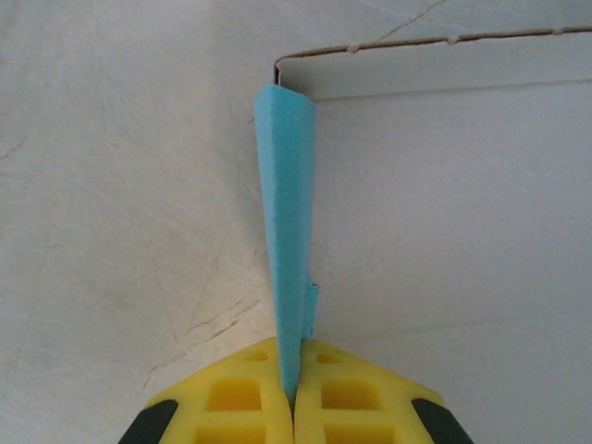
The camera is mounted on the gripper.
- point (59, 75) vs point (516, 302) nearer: Point (59, 75)
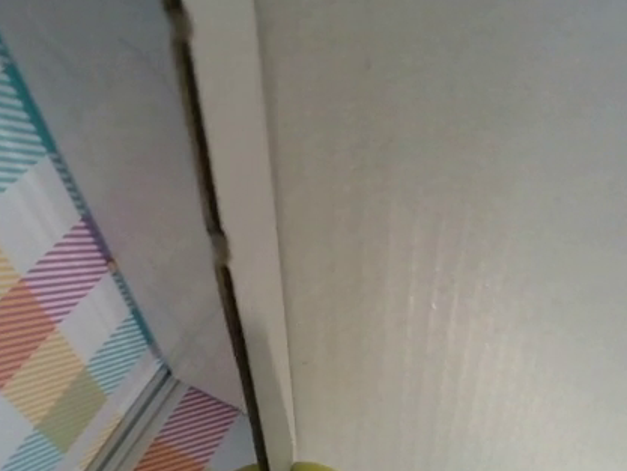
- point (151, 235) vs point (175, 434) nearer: Point (151, 235)
